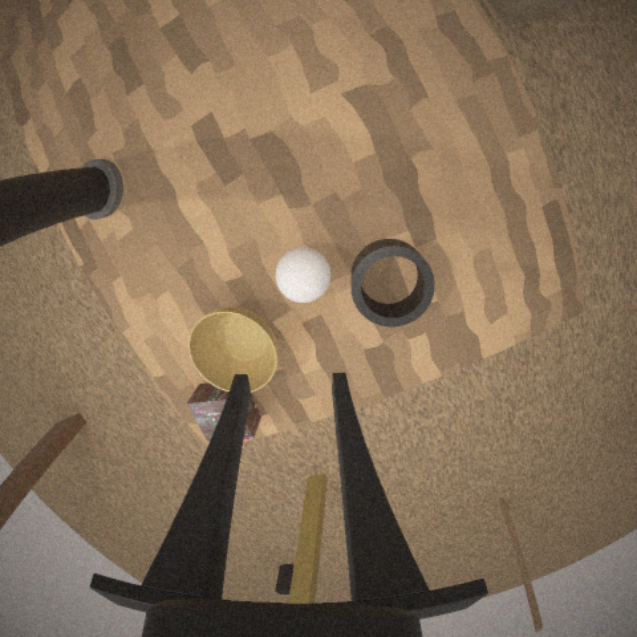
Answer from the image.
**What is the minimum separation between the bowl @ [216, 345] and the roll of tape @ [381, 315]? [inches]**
About 4.4 in.

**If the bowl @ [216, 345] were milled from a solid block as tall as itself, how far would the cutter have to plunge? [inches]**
About 2.0 in.

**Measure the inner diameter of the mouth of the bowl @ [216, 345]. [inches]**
About 4.7 in.

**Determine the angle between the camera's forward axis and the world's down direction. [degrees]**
About 24°.

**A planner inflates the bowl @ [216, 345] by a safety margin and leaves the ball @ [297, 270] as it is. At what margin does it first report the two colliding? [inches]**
About 1.9 in.

